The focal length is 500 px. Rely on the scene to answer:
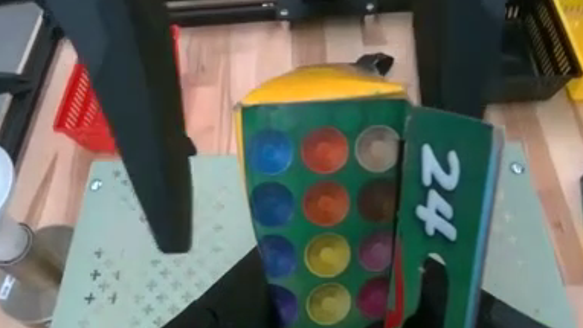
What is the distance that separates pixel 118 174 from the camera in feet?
1.210

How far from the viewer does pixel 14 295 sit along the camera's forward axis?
0.440 meters

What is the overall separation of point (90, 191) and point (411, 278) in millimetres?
334

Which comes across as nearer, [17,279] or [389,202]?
[389,202]

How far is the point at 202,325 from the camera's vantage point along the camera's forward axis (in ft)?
0.216

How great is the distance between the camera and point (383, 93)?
73 mm

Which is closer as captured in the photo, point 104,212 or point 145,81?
point 145,81

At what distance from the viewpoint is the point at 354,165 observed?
0.245 ft

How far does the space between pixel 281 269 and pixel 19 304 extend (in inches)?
17.68

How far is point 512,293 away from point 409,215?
0.262 m

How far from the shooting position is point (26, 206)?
521 millimetres

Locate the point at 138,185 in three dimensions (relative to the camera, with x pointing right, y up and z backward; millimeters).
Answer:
(-29, -4, -93)

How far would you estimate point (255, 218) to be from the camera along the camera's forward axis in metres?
0.077

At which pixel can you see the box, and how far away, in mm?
[324,244], 77 mm

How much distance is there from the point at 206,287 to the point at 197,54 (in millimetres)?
387

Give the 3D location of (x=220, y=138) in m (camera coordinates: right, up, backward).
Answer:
(-0.079, 0.029, -0.552)

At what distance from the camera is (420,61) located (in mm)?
104
